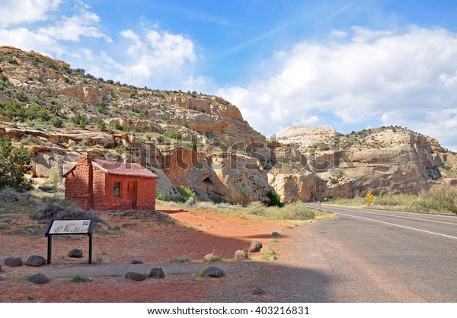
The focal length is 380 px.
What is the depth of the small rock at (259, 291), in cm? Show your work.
Edge pixels: (251, 291), (265, 291)
True size ≈ 23.8 cm
Size in the image = 265 − 251 = 14 px
Distance from the camera = focal length × true size / size in the image = 380 × 23.8 / 14 = 646.0 cm
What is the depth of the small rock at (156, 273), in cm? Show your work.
Edge pixels: (149, 273), (165, 273)
True size ≈ 35.3 cm
Size in the image = 165 − 149 = 16 px
Distance from the camera = focal length × true size / size in the image = 380 × 35.3 / 16 = 838.4 cm
